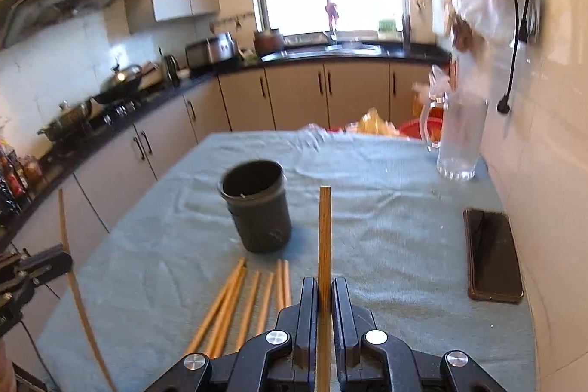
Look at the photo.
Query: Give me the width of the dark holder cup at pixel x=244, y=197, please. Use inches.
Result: 2.8
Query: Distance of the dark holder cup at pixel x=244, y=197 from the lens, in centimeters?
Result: 28.2
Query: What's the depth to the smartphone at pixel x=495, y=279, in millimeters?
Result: 269
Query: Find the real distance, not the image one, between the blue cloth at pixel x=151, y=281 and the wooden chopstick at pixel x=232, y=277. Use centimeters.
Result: 13.4
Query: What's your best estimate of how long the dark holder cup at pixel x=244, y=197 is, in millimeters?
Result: 121
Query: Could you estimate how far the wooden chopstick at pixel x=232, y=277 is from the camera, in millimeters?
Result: 321
